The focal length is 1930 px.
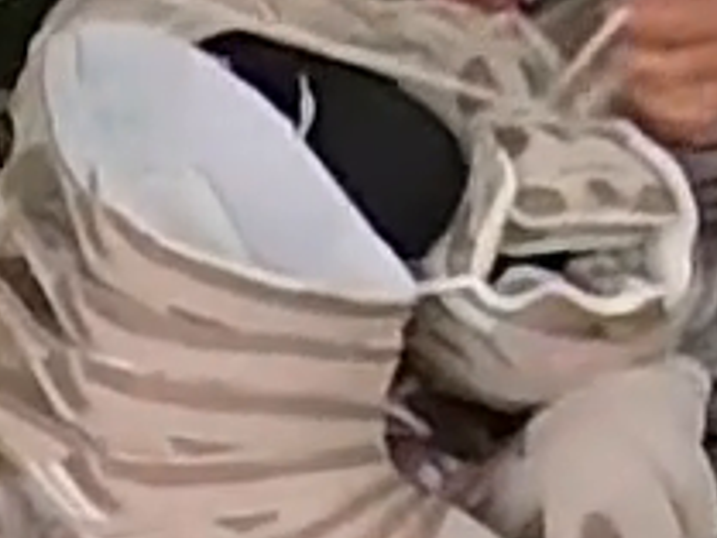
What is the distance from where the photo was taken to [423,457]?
1015 mm

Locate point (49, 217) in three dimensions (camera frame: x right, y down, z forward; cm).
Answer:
(-14.7, -2.5, 91.8)

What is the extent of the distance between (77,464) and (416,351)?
196 millimetres

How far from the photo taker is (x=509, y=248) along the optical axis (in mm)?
979

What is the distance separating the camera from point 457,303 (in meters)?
0.960

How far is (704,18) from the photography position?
107.0cm

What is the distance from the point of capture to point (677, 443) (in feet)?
3.150

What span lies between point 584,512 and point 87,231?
266 millimetres

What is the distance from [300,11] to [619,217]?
0.263 metres

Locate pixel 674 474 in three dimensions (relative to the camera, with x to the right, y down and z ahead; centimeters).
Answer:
(14.8, 9.8, 94.1)

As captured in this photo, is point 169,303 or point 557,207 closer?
point 169,303

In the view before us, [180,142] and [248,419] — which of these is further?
[180,142]

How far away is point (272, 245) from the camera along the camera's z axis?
3.097 ft

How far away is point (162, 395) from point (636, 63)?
1.150ft

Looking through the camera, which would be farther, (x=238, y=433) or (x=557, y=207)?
(x=557, y=207)

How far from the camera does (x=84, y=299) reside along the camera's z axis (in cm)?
87.3

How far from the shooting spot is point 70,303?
2.880ft

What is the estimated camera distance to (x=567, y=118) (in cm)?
103.0

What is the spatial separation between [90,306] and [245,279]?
71 millimetres

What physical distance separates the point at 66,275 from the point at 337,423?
0.479 ft

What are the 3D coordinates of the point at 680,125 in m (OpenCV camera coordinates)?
(0.170, -0.076, 1.072)
